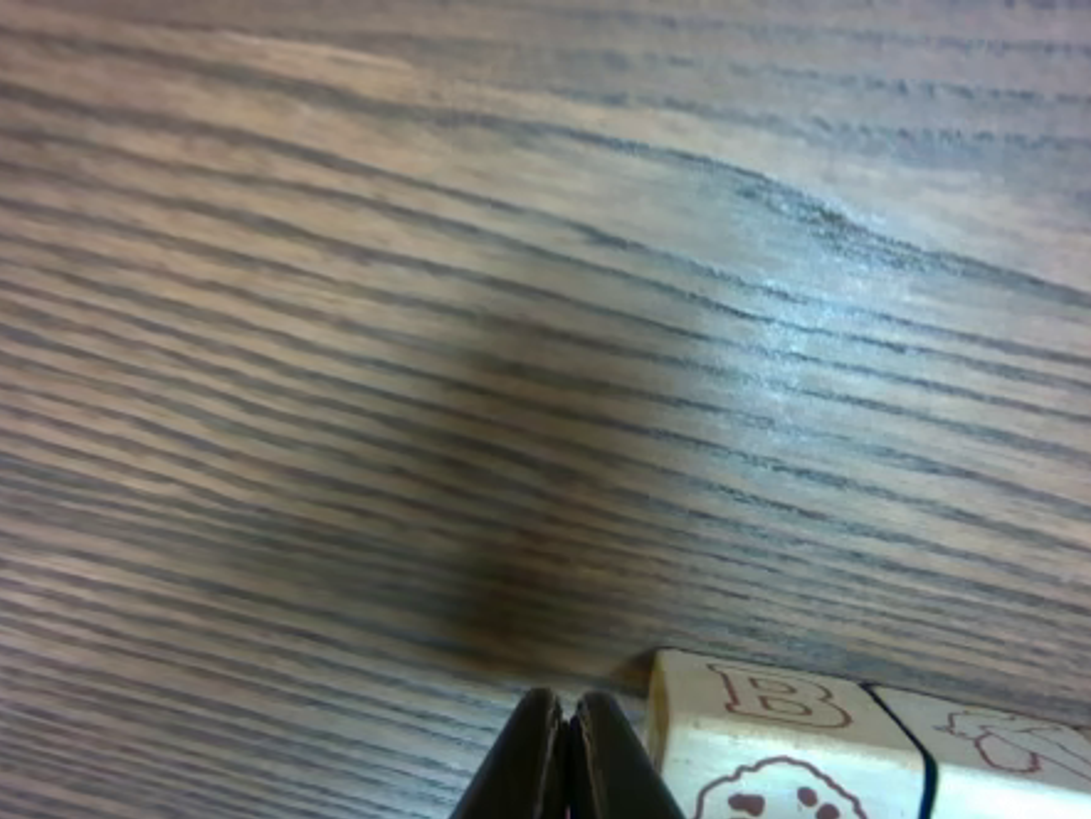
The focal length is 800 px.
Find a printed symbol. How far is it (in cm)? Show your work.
Location: (1018, 743)
Edge pixels: (939, 727), (1088, 760)
Size in pixels = √((1088 - 939)² + (760 - 727)²) = 153 px
Actual size ≈ 1.9 cm
Distance from the camera = focal length × actual size / size in pixels = 800 × 1.9 / 153 = 9.9 cm
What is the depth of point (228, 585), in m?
0.126
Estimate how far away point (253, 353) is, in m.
0.125
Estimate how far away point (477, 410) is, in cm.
12.3
